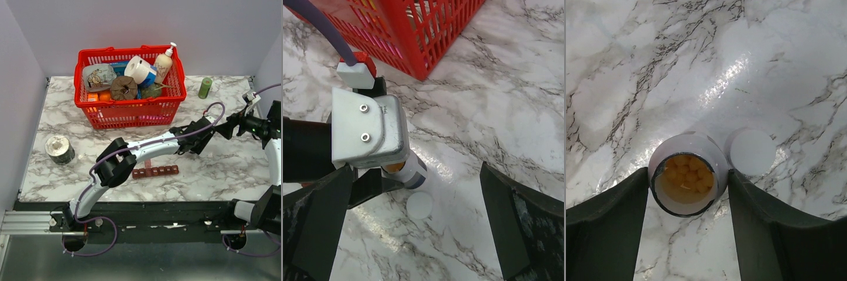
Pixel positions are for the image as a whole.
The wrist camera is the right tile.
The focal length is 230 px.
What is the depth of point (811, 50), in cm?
19.4
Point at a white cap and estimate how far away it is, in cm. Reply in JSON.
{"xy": [752, 151], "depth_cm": 19.7}
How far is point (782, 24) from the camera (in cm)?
19.3
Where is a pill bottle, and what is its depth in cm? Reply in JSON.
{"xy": [685, 142], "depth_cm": 13.3}
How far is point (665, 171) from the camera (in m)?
0.133
